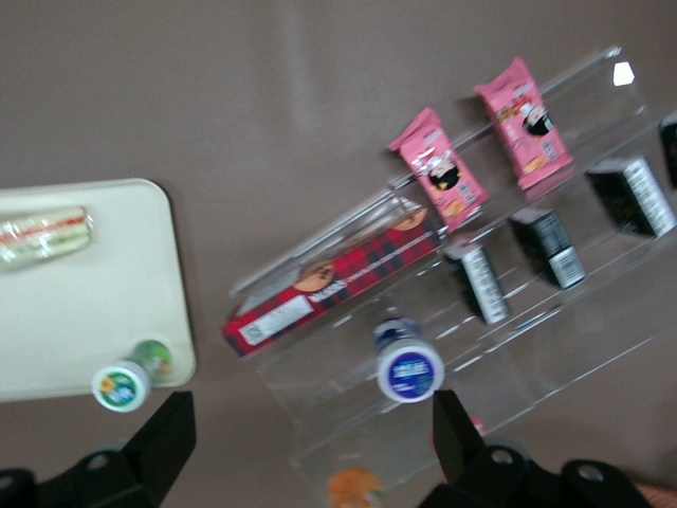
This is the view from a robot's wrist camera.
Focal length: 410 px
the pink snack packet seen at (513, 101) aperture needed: 5.2 centimeters
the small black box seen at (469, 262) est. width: 3.0 centimeters
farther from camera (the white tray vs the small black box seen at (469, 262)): The white tray
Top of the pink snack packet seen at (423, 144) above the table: 6.7 centimeters
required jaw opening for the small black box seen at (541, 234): 4.6 centimeters
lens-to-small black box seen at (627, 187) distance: 35.7 centimeters
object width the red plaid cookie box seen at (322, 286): 4.7 centimeters
